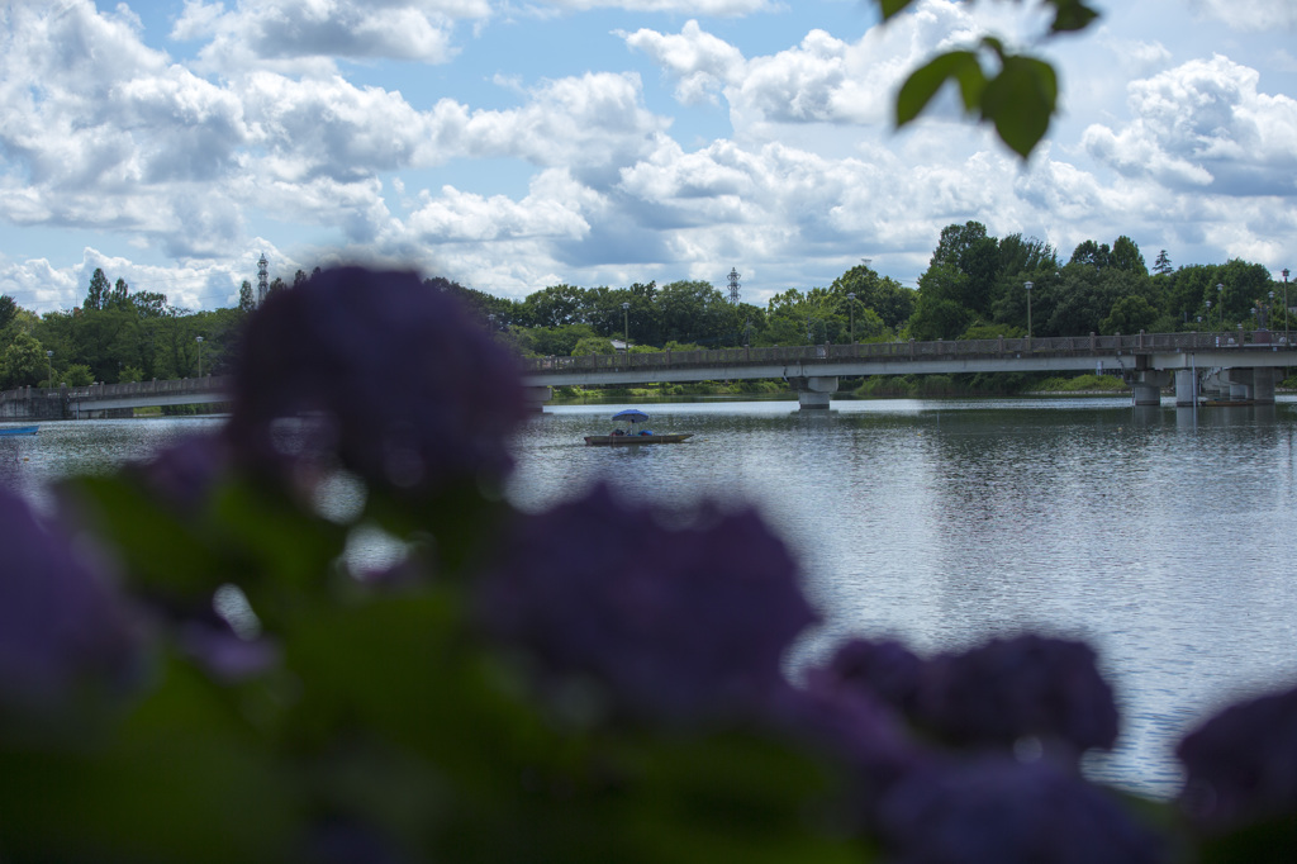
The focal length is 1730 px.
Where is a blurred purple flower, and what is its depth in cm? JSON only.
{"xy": [651, 603], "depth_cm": 82.6}
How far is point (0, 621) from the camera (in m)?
0.823
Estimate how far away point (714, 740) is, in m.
0.826
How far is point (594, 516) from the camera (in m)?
0.827
